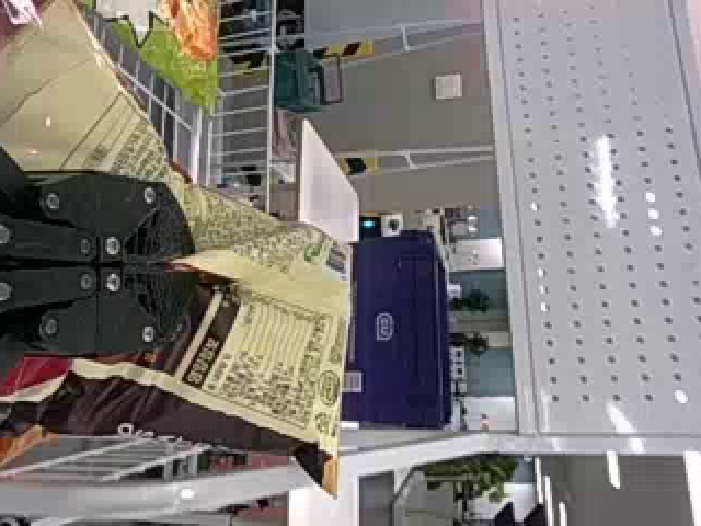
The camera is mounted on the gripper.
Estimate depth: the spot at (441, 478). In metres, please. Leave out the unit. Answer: 7.69
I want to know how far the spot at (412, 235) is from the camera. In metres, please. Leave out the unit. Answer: 1.33
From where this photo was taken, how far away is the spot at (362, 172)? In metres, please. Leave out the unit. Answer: 2.36
